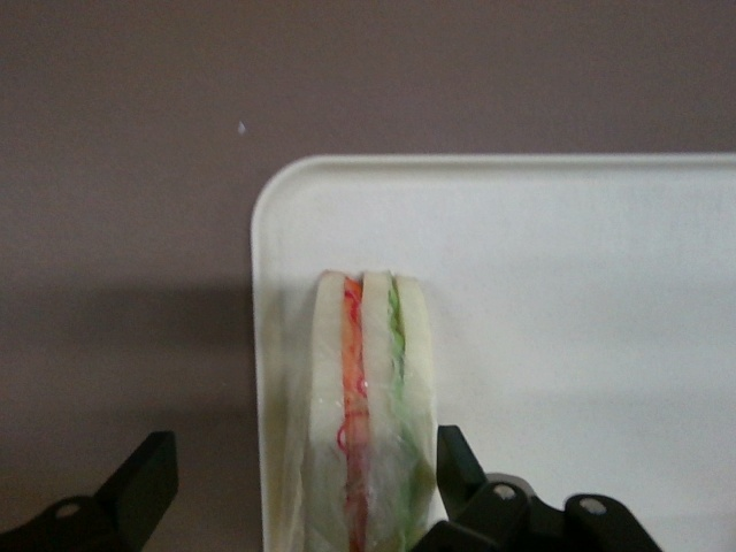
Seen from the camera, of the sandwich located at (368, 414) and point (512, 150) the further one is point (512, 150).
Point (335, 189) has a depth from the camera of 21.5 centimeters.
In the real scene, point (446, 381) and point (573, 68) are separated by 16.7 centimeters, point to point.
